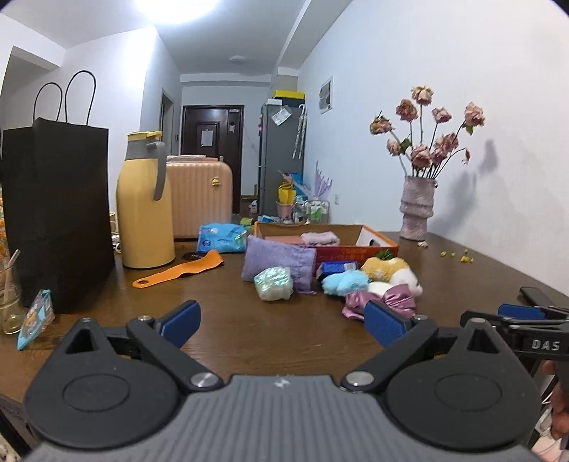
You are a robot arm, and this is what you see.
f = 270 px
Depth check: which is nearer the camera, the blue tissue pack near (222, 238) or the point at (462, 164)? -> blue tissue pack near (222, 238)
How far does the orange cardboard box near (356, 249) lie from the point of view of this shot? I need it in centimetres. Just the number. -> 56.1
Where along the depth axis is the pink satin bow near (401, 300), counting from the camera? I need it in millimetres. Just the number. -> 384
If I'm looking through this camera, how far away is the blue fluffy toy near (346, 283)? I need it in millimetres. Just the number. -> 452
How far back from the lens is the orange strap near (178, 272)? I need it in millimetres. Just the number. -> 542
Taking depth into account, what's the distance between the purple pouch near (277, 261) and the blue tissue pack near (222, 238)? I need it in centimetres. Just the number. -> 24.3
